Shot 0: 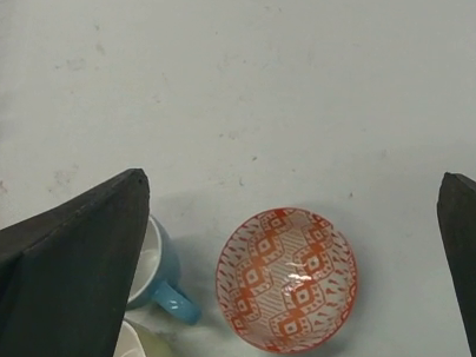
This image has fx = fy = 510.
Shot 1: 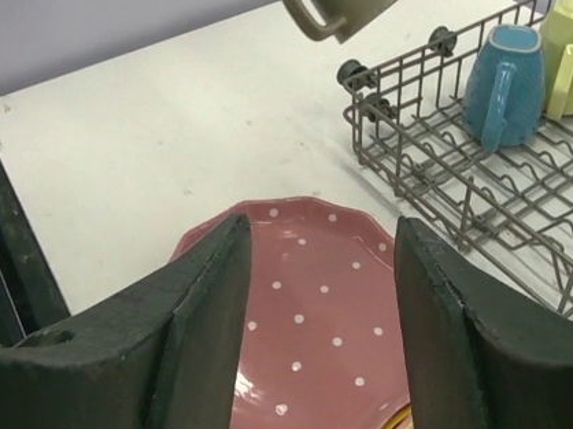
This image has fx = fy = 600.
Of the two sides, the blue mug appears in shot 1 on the right.
